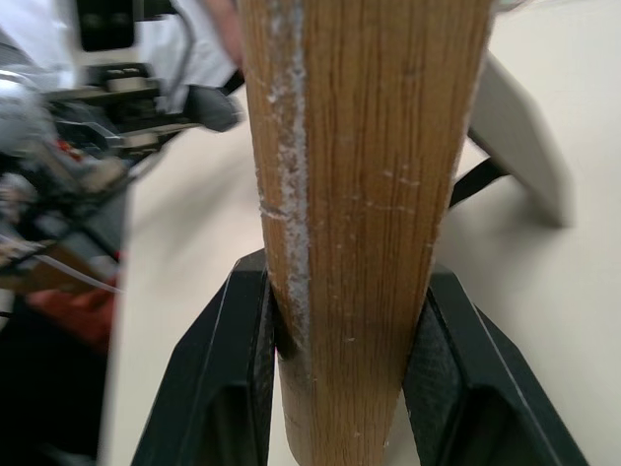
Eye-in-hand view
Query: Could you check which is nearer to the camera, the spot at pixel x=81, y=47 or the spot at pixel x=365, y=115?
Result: spot at pixel x=365, y=115
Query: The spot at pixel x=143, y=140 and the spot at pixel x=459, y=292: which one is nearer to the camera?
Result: spot at pixel x=459, y=292
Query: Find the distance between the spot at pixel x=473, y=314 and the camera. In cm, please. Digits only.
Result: 6.5
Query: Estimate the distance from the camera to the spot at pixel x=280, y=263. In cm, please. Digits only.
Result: 6.4
